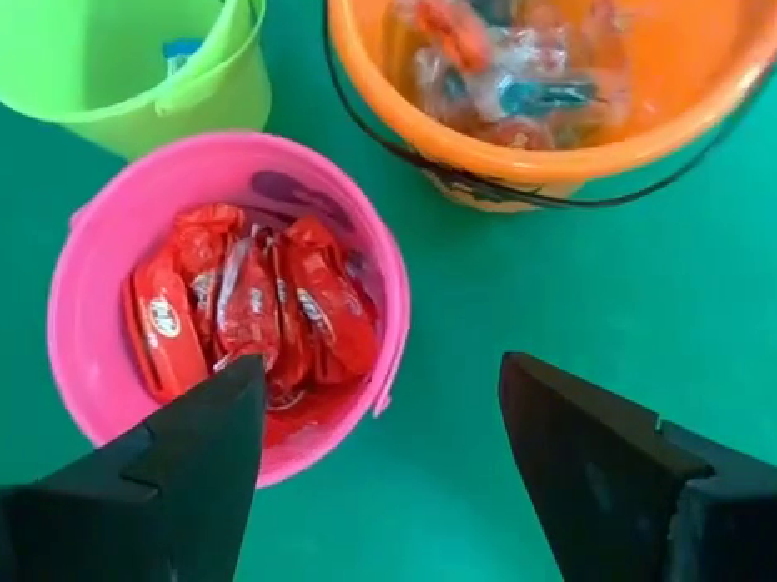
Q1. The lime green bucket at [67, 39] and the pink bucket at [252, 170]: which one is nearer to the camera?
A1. The pink bucket

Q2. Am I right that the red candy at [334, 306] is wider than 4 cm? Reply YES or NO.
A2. NO

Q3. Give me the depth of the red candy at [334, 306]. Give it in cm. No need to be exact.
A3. 26 cm

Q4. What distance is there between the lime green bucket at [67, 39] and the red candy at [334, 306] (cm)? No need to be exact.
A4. 24 cm

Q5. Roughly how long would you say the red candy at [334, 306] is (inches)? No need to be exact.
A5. 3 in

